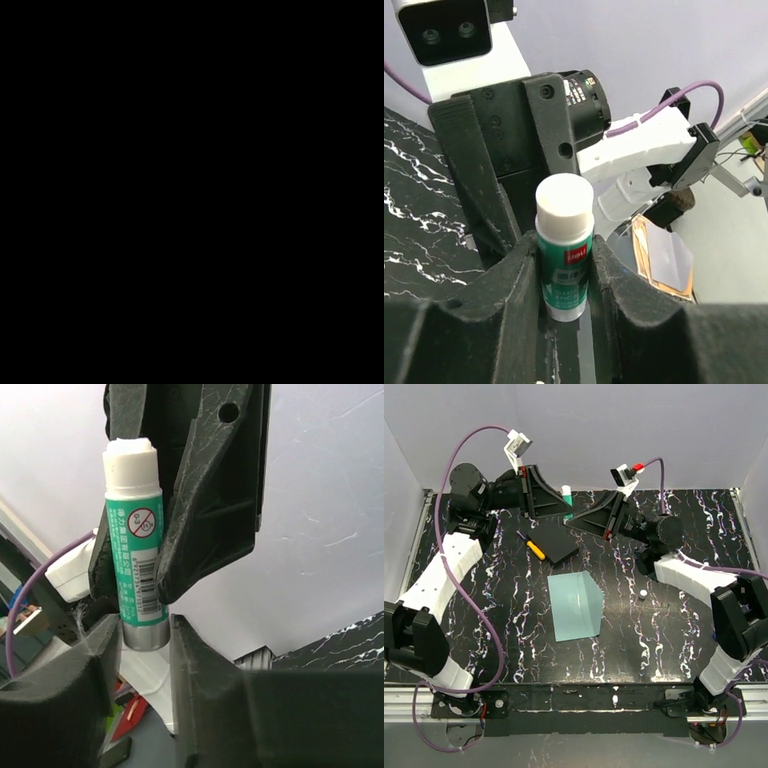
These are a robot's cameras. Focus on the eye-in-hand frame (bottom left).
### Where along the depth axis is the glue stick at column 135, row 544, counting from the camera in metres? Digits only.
0.116

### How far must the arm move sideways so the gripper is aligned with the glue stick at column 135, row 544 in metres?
left 0.001

